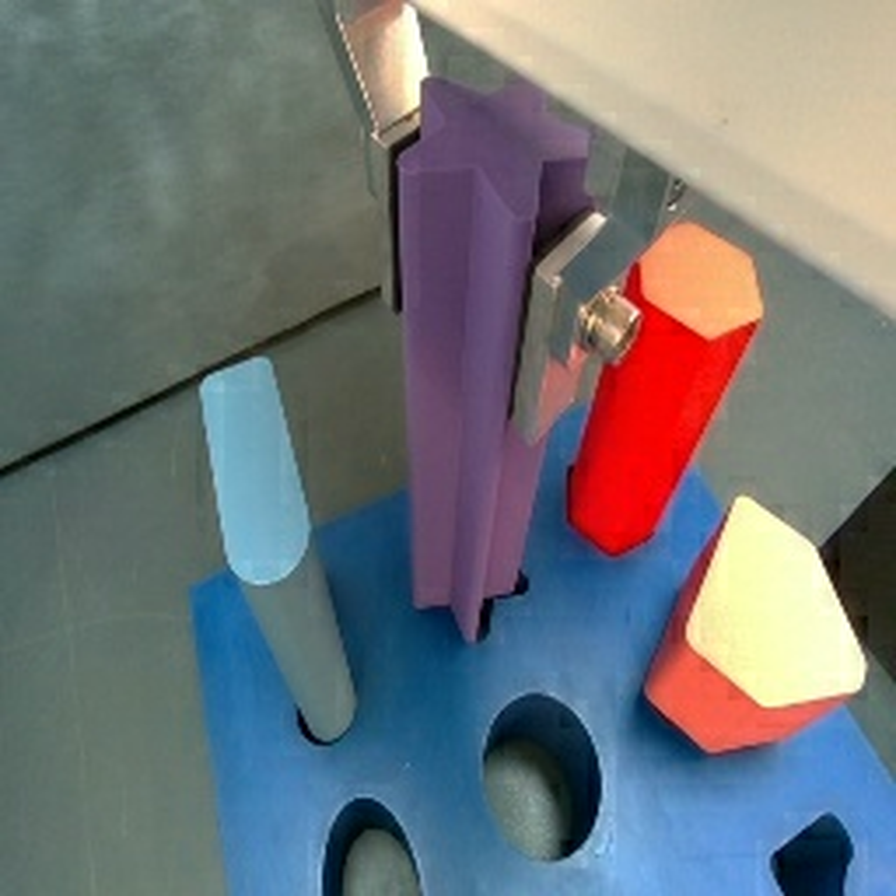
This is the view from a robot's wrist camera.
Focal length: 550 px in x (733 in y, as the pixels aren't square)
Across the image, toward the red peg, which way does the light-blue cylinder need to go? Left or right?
Right.
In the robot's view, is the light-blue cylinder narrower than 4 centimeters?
Yes.
